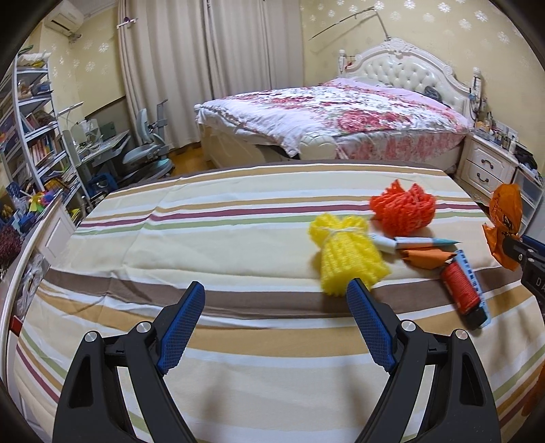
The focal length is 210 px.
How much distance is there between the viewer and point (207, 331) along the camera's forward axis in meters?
0.15

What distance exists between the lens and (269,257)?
0.21m

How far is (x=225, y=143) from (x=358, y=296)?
53.83 inches

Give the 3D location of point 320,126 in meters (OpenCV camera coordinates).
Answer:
(0.126, -0.289, 0.529)

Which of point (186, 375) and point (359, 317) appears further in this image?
point (186, 375)

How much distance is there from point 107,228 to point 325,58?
3408mm

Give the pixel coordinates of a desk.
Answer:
(102, 146)

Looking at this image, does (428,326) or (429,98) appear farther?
(429,98)

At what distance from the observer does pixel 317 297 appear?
168 millimetres

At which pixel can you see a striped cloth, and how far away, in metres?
[204,238], 0.237 metres

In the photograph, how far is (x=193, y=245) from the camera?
0.23 m

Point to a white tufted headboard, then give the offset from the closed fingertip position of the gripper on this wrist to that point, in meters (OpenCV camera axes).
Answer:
(402, 71), offset (1.361, -1.726, 1.307)

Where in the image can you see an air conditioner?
[64, 20]

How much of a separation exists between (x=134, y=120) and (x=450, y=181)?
9.209 ft

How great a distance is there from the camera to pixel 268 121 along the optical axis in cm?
62.5

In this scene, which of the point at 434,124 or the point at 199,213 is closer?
the point at 199,213

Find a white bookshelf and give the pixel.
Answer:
(30, 129)

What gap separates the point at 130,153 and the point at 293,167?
86.74 inches

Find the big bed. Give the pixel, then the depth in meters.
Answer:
(340,115), 0.597 meters

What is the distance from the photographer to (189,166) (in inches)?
82.26

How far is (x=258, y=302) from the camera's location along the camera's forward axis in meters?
0.17

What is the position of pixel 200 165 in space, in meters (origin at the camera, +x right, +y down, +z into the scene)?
(-0.797, -0.685, 2.063)

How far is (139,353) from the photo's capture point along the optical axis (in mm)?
53
